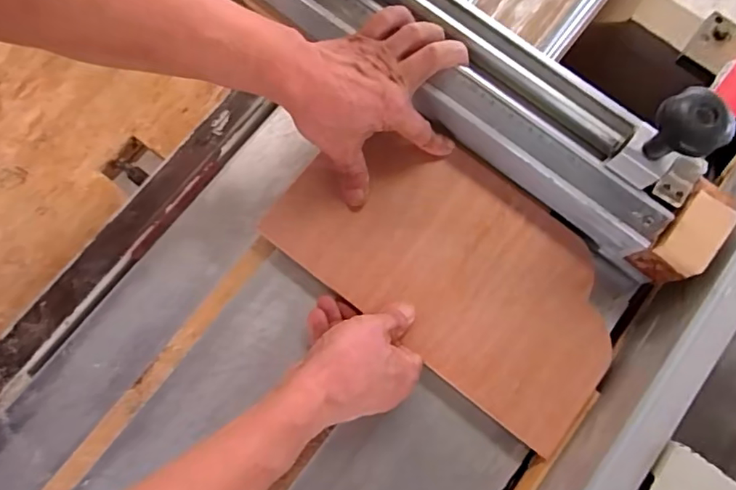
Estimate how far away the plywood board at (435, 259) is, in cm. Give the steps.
Opposite edges: (316, 158), (598, 384)
Physical size ~ 32.3 cm
Apparent size = sqrt((598 - 316)**2 + (384 - 158)**2) = 361 px
Focal length ~ 520 px
Distance from the camera = focal length * physical size / apparent size = 520 * 32.3 / 361 = 46.5 cm
